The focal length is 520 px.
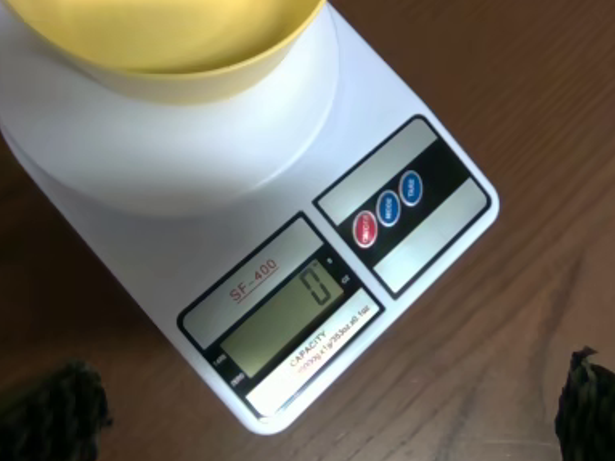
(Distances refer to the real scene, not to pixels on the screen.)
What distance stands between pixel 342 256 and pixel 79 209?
0.107 metres

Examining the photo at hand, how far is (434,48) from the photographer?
10.65 inches

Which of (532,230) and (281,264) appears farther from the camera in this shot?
(532,230)

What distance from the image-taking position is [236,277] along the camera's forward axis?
21.2 centimetres

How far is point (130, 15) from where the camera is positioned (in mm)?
209

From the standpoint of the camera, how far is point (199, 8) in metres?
0.214

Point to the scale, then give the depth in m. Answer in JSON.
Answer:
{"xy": [164, 161], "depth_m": 0.206}

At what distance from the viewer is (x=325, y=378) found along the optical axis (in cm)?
21.2

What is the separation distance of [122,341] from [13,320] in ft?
0.145

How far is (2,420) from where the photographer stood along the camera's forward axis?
79 mm

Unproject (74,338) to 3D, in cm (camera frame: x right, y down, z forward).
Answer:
(-9.5, 4.4, 22.0)

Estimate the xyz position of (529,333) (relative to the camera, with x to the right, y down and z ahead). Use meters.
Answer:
(0.104, 0.048, 0.240)

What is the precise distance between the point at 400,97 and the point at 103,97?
0.417 ft

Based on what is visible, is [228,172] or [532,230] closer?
[228,172]

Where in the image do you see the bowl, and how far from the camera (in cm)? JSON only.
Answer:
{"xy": [156, 16], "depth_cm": 21.1}

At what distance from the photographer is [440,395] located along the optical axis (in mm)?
229

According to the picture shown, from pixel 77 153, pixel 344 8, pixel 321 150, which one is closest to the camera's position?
pixel 77 153

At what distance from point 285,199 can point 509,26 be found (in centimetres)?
16.9

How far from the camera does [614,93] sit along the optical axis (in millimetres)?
277

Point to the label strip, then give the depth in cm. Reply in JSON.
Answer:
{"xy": [313, 354], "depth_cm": 21.3}
